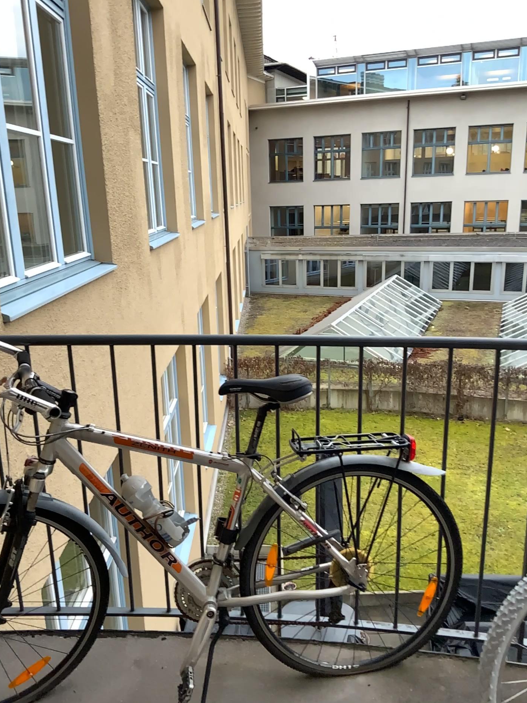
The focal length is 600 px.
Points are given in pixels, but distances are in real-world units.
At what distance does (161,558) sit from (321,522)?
0.49 metres

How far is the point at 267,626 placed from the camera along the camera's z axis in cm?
192

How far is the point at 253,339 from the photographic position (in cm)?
171

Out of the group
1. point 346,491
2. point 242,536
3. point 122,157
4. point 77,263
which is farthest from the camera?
point 122,157

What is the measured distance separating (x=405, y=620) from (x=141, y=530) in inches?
36.7

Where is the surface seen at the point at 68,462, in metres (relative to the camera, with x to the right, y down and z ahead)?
(-0.55, 0.31, 1.67)

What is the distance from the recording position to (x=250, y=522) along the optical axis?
174cm

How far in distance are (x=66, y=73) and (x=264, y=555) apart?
3.31 m

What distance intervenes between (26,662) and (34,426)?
2.60 feet

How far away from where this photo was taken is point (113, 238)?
415 centimetres

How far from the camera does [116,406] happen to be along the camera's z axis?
3652 millimetres

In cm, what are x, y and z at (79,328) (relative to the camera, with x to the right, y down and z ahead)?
(-111, -14, 360)

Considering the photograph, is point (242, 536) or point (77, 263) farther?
point (77, 263)

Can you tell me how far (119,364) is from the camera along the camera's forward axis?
4240mm

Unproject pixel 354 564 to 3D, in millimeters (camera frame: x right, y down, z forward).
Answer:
(269, 627, 1764)

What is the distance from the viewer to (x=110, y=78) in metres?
4.02

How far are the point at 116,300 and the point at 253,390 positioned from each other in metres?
2.74

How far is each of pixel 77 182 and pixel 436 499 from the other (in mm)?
3104

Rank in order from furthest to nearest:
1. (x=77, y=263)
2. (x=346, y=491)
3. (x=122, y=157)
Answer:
(x=122, y=157), (x=77, y=263), (x=346, y=491)

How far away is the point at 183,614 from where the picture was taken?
6.02ft

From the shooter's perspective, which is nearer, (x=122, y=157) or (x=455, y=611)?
(x=455, y=611)

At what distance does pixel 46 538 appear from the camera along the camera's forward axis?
9.19ft
